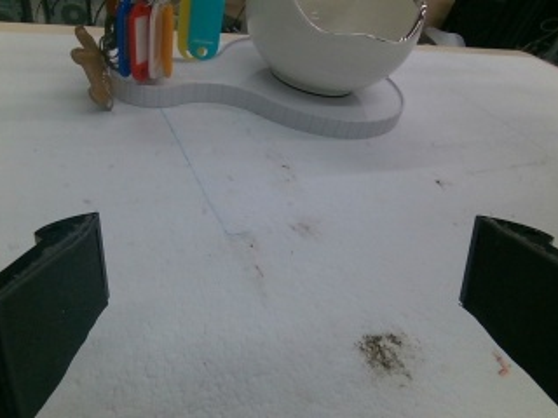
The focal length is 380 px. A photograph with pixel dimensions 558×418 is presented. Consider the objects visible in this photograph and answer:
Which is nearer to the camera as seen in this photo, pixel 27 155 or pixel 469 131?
pixel 27 155

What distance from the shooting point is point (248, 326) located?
0.156 metres

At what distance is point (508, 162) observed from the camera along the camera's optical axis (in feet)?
1.110

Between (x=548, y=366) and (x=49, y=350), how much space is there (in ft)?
0.300

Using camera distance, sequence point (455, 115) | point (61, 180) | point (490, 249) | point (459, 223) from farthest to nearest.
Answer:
1. point (455, 115)
2. point (459, 223)
3. point (61, 180)
4. point (490, 249)

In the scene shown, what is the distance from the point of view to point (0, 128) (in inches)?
8.14

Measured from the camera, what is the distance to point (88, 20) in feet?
4.640

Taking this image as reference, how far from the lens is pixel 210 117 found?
0.889 ft

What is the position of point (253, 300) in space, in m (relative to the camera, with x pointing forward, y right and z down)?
(0.167, -0.011, 0.040)

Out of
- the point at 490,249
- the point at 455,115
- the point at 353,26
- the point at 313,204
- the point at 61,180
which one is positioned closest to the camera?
the point at 490,249

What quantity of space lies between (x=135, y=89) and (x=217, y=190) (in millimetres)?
105

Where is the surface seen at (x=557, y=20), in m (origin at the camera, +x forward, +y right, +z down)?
(2.889, 1.988, -1.360)

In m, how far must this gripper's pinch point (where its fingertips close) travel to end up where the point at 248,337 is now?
0.060

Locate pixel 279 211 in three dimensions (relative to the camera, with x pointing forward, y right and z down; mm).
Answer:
(215, 0, 1)

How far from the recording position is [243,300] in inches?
6.50

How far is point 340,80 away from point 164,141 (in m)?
0.138

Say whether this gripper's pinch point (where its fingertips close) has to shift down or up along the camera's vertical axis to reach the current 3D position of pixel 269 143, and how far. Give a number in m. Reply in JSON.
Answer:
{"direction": "up", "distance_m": 0.053}

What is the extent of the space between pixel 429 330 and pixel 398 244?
5.3cm

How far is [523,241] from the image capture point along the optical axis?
0.079m

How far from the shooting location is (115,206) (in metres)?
0.185

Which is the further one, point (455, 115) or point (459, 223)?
point (455, 115)

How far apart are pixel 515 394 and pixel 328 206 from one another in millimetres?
123

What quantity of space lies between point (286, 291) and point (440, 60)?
1.570 feet

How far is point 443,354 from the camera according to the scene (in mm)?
172

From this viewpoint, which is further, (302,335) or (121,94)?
(121,94)

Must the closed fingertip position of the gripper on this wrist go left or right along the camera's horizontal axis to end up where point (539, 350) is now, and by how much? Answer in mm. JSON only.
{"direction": "right", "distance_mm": 50}

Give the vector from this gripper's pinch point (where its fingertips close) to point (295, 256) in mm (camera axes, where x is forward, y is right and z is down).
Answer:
(78, 8, 17)
